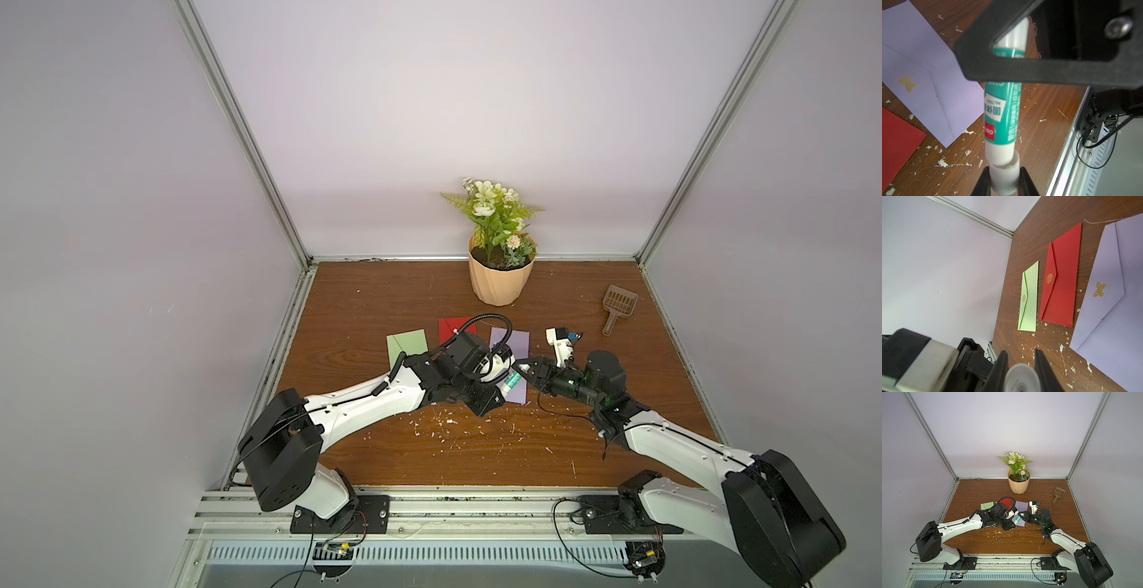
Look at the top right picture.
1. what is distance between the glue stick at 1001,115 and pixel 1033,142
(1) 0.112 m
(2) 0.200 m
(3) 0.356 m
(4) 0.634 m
(2)
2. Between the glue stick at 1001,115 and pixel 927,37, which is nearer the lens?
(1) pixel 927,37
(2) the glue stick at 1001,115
(2)
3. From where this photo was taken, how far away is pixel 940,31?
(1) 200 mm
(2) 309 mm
(1)
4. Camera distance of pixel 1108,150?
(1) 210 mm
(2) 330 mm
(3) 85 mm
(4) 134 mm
(2)
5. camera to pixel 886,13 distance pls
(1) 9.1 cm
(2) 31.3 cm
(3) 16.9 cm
(3)
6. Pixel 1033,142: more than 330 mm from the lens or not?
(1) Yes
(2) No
(2)
